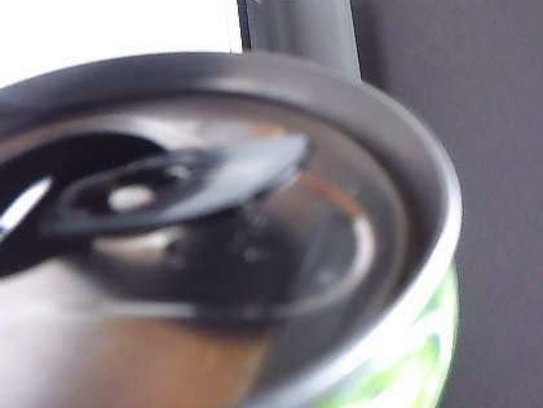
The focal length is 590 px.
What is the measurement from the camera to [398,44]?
479mm

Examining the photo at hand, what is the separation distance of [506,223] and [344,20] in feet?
0.665

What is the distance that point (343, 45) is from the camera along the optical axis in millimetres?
468

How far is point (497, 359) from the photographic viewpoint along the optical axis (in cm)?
42.1

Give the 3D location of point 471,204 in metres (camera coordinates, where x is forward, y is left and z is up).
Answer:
(0.438, -0.150, 0.000)

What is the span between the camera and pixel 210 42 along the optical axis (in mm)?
379

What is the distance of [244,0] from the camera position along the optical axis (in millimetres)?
431

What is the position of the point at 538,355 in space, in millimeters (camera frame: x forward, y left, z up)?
(407, -185, -105)

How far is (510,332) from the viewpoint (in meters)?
0.418

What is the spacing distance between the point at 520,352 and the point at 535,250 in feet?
0.238

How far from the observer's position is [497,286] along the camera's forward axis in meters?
0.424

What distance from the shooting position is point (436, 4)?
0.465 m

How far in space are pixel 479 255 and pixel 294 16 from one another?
0.800 ft

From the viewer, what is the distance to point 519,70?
429 mm

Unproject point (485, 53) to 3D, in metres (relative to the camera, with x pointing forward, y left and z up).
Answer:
(0.442, -0.163, 0.114)

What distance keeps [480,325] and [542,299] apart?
1.85 inches

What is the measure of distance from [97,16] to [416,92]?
0.883ft
